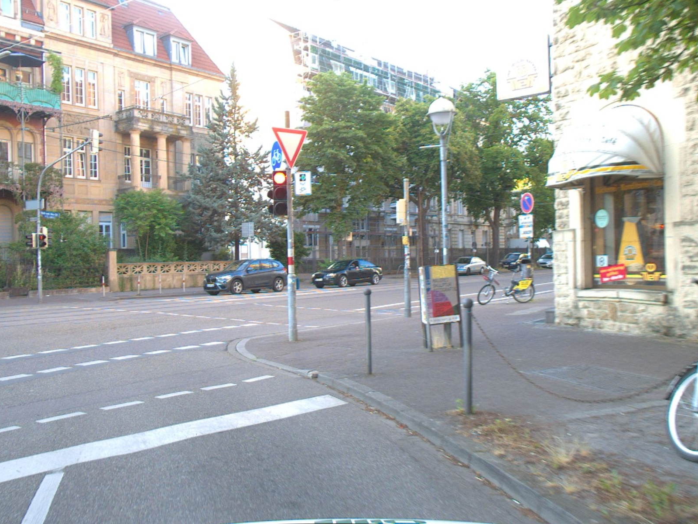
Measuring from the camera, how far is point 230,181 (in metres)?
42.6

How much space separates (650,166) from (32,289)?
95.8ft

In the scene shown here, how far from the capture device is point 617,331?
38.0 feet

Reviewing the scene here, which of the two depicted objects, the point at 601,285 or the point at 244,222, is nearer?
the point at 601,285

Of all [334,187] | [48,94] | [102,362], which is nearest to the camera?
[102,362]

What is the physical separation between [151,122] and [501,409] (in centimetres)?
3954

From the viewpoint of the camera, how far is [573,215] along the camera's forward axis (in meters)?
12.5

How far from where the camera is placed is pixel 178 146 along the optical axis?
4670 centimetres

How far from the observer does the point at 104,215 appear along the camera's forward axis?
42.1m

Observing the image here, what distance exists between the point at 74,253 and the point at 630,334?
29.1 metres

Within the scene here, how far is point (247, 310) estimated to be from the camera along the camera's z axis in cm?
2157

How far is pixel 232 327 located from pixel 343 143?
28.0 meters

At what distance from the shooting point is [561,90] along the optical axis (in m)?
12.7

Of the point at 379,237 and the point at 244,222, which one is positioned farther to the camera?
the point at 379,237

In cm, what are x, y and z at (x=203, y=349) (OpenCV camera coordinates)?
(-260, 148, 1252)

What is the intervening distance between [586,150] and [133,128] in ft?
116

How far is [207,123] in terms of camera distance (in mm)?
48889

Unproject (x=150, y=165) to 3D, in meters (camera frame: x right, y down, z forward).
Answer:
(-12.79, -5.89, 45.04)

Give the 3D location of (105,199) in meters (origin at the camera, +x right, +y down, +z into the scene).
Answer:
(-14.66, -3.58, 42.12)

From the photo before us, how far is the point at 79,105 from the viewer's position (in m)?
40.8

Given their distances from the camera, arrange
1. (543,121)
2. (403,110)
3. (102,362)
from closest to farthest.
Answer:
(102,362) → (403,110) → (543,121)

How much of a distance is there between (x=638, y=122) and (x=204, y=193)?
33443 mm

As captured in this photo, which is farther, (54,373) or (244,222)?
(244,222)
